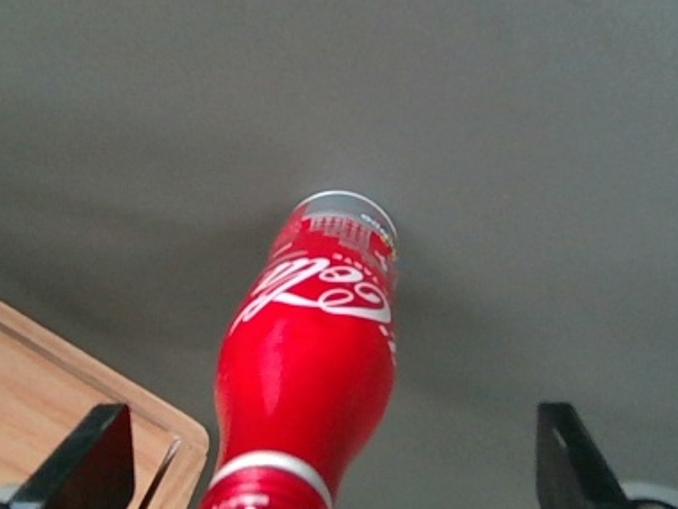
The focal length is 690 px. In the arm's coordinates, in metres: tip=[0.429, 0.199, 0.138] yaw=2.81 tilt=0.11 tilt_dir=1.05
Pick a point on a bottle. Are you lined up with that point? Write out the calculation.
Bottle: pixel (300, 413)
Spot straight below the gripper: (334, 366)
Error right in the picture: about -0.007 m
Error up in the picture: about -0.004 m
Picture right, in the arm's axes = (cos(yaw), sin(yaw)) = (cos(2.81), sin(2.81)) = (-0.946, 0.326)
Picture up, in the arm's axes = (-sin(yaw), cos(yaw)) = (-0.326, -0.946)
Move = error right * picture right + error up * picture up = -0.007 * (-0.946, 0.326) + (-0.004) * (-0.326, -0.946) = (0.008, 0.002) m
Target = tip + move = (0.429, 0.199) + (0.008, 0.002) = (0.437, 0.201) m
Length of the move = sqrt(0.008^2 + 0.002^2) = 0.008 m
Lined up (within 0.02 m)? 0.008 < 0.02, so yes
